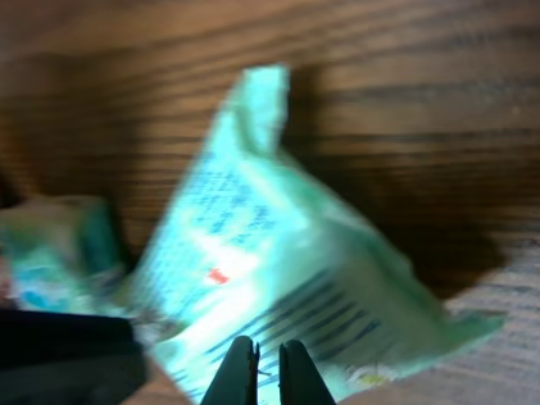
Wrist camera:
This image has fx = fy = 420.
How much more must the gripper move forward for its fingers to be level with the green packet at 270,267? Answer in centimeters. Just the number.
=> 1.0
